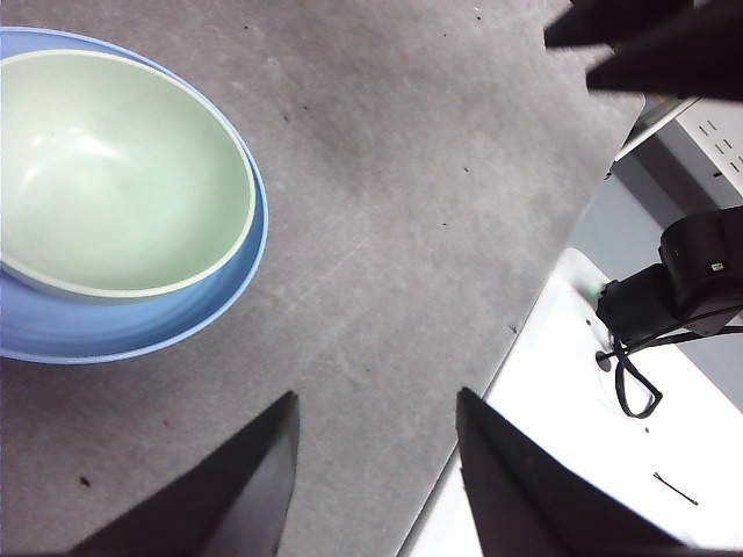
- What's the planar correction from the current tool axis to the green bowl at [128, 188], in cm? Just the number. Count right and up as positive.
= (-14.4, +1.4)
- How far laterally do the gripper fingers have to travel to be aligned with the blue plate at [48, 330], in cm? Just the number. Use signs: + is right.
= -14.8
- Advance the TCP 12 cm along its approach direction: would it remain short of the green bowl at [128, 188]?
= yes
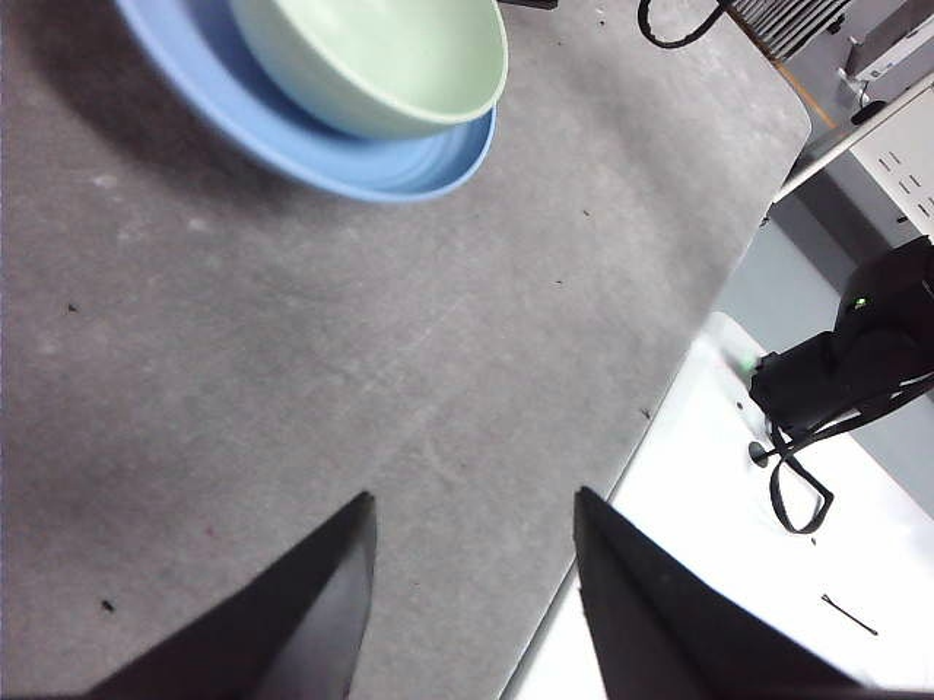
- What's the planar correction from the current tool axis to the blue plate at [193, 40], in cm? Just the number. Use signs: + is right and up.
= (-13.6, +9.9)
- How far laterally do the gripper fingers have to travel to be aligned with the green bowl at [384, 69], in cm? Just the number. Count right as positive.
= -5.5
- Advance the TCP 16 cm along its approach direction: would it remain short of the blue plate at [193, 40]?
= yes
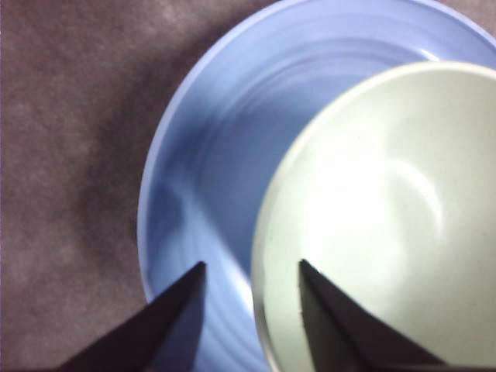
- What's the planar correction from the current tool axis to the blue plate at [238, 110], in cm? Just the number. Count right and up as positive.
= (-0.8, +4.7)
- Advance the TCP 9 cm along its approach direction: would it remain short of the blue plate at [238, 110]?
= no
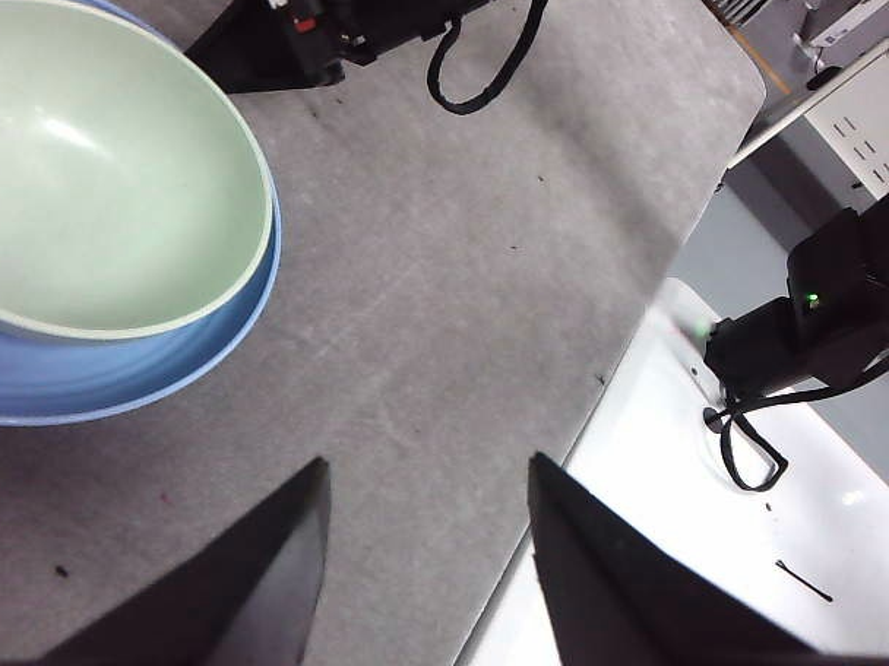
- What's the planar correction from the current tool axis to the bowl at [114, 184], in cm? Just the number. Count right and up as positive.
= (-13.6, +2.4)
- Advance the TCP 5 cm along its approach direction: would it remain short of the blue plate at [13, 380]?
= yes
